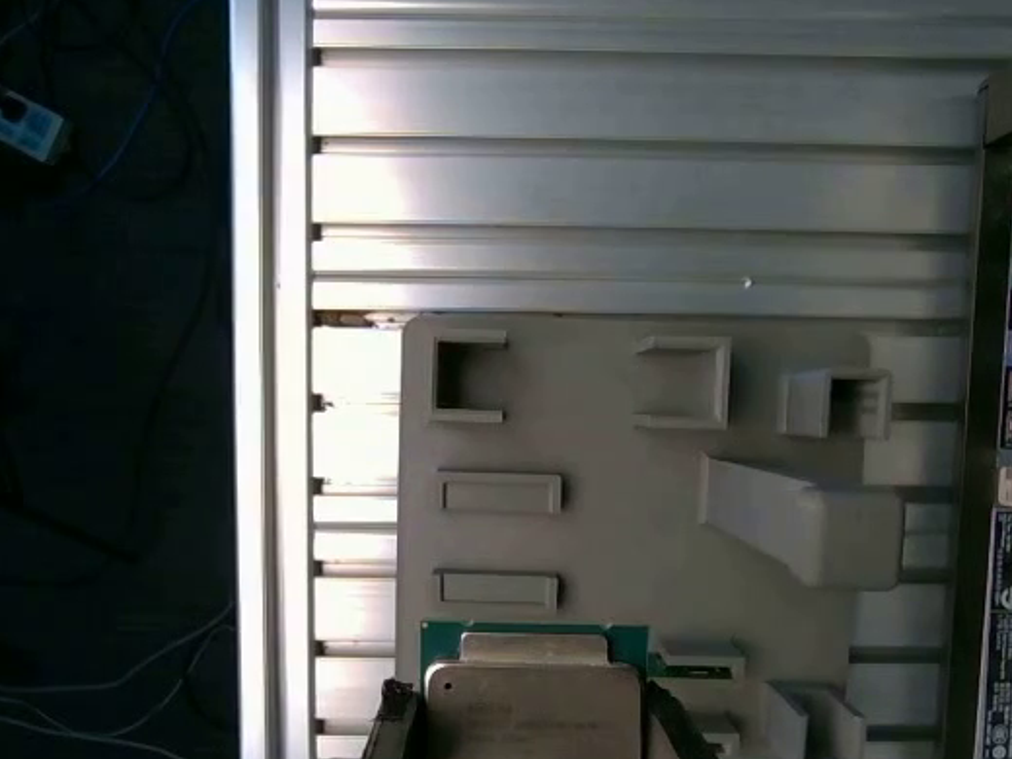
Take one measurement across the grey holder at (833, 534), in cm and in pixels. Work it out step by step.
True size ≈ 2.8 cm
Edges: (790, 570), (806, 482)
Apparent size = √((806 - 790)² + (570 - 482)²) = 89 px
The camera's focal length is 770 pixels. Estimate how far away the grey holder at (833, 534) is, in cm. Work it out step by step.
Distance from the camera = focal length · true size / apparent size = 770 · 2.8 / 89 = 24.2 cm
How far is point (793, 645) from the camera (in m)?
0.368
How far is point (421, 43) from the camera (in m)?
0.351
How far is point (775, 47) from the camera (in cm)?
35.0
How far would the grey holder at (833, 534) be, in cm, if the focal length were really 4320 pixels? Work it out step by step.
Distance from the camera = focal length · true size / apparent size = 4320 · 2.8 / 89 = 135.9 cm
